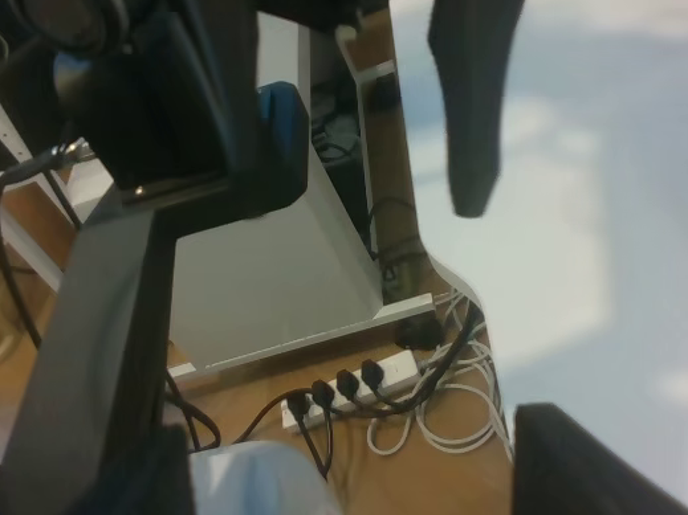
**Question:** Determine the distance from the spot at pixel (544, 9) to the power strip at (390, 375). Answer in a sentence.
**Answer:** Taking depth into account, the spot at pixel (544, 9) and the power strip at (390, 375) are 28.7 inches apart.

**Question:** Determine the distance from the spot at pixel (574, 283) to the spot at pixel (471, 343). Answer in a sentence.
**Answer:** Taking depth into account, the spot at pixel (574, 283) and the spot at pixel (471, 343) are 33.8 inches apart.

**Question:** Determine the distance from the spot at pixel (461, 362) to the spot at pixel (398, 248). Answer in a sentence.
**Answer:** Taking depth into account, the spot at pixel (461, 362) and the spot at pixel (398, 248) are 10.3 inches apart.

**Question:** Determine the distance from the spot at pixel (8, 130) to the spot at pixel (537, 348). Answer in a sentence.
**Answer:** Taking depth into account, the spot at pixel (8, 130) and the spot at pixel (537, 348) are 32.0 inches apart.

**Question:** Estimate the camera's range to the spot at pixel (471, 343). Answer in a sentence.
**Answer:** The spot at pixel (471, 343) lies at roughly 49.0 inches from the camera.

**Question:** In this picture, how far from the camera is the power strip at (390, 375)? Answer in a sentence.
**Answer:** From where the picture was taken, the power strip at (390, 375) is about 48.4 inches away.

